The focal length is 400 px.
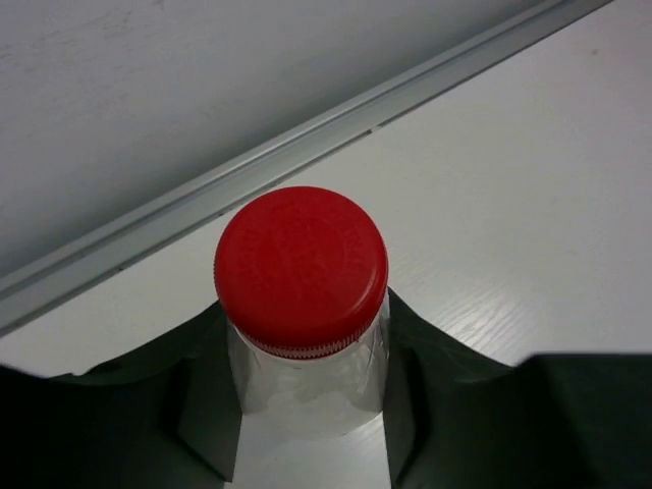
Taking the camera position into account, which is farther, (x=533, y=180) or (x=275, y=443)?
(x=533, y=180)

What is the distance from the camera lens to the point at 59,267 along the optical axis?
0.31 metres

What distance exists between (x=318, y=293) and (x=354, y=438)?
218 millimetres

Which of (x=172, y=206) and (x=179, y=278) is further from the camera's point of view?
(x=172, y=206)

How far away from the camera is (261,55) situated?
30.7cm

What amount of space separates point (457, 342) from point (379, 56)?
1.165ft

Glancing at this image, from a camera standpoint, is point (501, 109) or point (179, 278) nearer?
point (179, 278)

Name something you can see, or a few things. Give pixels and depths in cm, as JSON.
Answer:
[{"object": "red cap", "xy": [302, 267], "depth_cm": 8.4}]

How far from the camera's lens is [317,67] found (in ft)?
1.15

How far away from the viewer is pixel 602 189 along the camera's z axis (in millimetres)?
341

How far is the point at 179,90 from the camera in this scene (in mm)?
290

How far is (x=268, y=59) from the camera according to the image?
31.4cm

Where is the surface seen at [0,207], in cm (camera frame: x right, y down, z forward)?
(-23.6, -2.7, 28.4)

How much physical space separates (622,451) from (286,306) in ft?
0.20

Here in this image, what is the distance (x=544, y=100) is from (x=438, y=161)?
0.428 feet

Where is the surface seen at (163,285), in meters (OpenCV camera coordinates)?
(-0.125, 0.031, 0.300)

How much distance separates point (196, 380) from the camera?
82mm

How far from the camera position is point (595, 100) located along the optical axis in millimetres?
378
